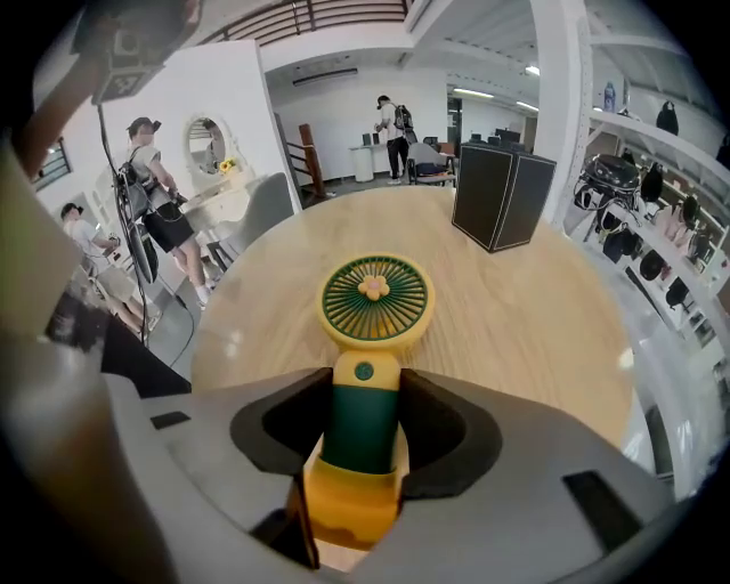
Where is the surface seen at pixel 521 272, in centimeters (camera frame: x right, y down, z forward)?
(18.2, -1.8, 16.2)

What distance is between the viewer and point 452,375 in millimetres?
107

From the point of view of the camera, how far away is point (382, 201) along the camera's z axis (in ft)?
1.171

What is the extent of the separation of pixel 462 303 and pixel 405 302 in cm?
7.8

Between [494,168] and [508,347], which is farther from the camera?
[494,168]

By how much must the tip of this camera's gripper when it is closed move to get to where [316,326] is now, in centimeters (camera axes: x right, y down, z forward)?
(-3.9, -1.7, 4.7)

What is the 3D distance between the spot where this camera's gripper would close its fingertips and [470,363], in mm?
84

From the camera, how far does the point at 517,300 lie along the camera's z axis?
13.8 cm

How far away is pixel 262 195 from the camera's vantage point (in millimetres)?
604

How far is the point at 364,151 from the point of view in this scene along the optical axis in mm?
3218

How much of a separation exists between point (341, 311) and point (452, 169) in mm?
2250

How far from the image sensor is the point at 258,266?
0.243 m

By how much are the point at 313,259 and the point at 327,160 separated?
452.4cm

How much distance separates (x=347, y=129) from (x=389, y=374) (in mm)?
4620

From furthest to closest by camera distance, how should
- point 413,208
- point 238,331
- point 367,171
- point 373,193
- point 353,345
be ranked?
1. point 367,171
2. point 373,193
3. point 413,208
4. point 238,331
5. point 353,345

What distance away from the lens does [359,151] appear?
3216 mm

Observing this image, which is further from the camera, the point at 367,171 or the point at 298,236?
the point at 367,171

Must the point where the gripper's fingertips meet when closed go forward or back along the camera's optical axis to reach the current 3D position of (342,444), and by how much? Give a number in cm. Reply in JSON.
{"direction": "back", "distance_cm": 3.4}

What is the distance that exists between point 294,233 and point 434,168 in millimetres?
1939

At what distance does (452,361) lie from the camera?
0.114 metres

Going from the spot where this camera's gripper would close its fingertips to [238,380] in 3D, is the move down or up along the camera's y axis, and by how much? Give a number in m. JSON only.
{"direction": "down", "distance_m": 0.029}

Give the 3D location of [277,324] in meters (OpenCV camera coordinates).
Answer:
(-0.089, 0.037, 0.161)

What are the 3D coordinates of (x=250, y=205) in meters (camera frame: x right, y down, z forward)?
(-0.465, -0.330, 0.582)

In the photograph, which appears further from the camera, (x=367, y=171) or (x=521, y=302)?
(x=367, y=171)

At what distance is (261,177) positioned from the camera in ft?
4.290

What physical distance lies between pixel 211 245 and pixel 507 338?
1.069 m

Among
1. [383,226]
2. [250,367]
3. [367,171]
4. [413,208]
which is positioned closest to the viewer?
[250,367]
